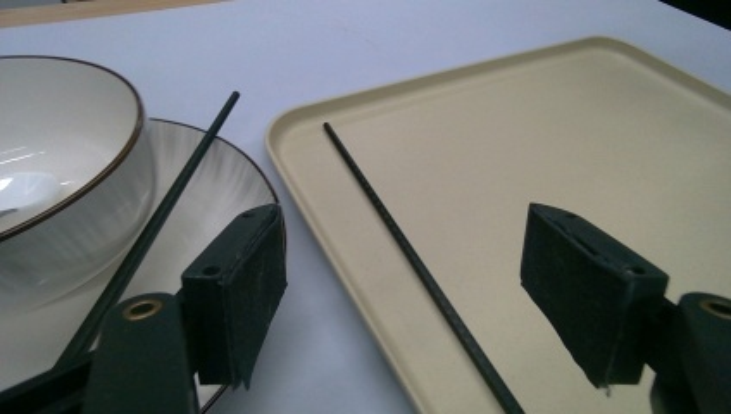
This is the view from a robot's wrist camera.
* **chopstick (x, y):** column 406, row 250
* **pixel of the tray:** column 533, row 130
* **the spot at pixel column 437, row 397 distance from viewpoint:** 15.3 centimeters
